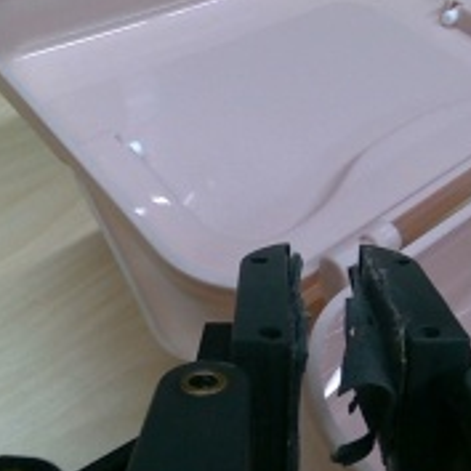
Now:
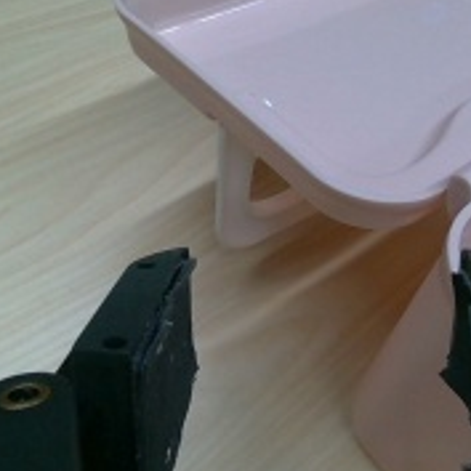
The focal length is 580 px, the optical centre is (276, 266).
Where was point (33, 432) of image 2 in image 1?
on the gripper
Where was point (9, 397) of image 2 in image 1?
on the gripper
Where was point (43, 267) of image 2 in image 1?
out of view
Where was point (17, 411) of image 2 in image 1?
on the gripper
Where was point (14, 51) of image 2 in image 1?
out of view
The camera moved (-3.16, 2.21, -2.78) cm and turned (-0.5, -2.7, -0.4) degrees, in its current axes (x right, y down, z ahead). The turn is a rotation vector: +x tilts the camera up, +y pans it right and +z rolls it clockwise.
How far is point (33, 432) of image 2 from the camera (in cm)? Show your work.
Match in image 1: it moves with the camera, so can't triangulate
Depth ≈ 6.3 cm
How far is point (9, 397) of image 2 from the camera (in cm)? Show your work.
Match in image 1: it moves with the camera, so can't triangulate
Depth ≈ 7.0 cm
